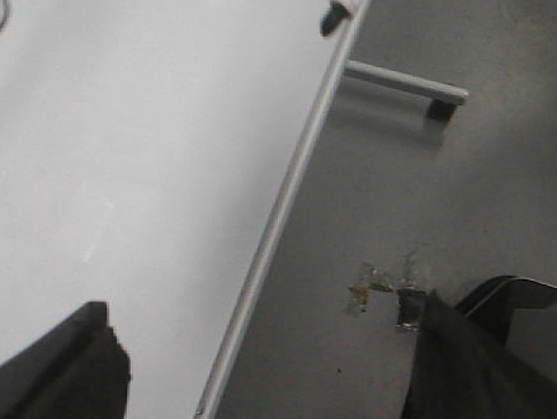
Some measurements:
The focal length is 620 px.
Query: Depth-wise, the surface at [492, 84] or the surface at [83, 372]: which comes first?
Result: The surface at [83, 372].
Query: From the camera's point of view, is the surface at [169, 38] more than 25 centimetres away?
Result: Yes.
Query: Depth check: which is nearer the camera, the surface at [382, 288] or the surface at [231, 366]?
Result: The surface at [231, 366].
Query: Could you work out the distance between the surface at [169, 38] and the surface at [231, 366]? (in centimeters) A rough figure will do.
Result: Around 22 centimetres.
Query: Along the viewing direction, how far away is the surface at [423, 278]? (in centimeters) A rough figure will do.
Result: Around 113 centimetres.
Query: Could you work out the distance between the surface at [382, 288] and the surface at [492, 84]? (in centimeters) A rough figure will do.
Result: Around 48 centimetres.
Query: Camera-to-surface at [94, 257] range? (in centimeters) A rough figure will do.
Result: Around 33 centimetres.
